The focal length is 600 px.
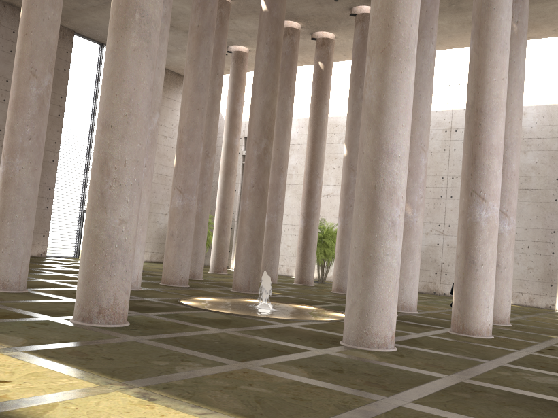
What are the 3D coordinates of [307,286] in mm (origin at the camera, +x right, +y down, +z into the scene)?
(1106, 3044, 23797)

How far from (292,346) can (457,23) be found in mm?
18034

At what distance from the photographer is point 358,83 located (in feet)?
72.0

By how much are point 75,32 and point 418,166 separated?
1885 centimetres

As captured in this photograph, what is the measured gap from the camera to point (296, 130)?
104ft

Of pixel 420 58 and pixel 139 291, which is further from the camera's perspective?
pixel 420 58

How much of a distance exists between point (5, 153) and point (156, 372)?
26.0 feet

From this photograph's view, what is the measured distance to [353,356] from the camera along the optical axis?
8.39m

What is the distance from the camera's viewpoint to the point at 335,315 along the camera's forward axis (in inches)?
544

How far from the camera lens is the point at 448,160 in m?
26.8

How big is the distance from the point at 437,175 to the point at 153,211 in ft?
48.8

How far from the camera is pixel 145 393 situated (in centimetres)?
536

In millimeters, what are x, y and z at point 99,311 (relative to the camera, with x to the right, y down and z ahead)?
(-2635, 1509, 8861)

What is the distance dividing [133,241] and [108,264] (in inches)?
20.6

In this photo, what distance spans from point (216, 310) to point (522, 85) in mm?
9872

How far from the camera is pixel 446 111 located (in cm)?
2709

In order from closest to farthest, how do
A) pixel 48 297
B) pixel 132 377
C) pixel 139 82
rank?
pixel 132 377 < pixel 139 82 < pixel 48 297

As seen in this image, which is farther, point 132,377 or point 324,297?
point 324,297

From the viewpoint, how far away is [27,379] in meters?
5.42

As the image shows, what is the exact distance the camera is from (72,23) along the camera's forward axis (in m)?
26.7

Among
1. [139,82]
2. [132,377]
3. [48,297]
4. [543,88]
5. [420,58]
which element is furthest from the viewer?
[543,88]

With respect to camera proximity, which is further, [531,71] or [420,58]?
[531,71]

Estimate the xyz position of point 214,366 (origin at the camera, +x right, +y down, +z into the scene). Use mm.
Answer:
(-729, 1767, 6787)
